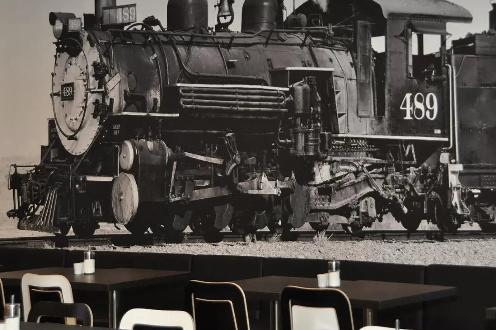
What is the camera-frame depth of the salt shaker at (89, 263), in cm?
591.4
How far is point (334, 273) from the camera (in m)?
5.031
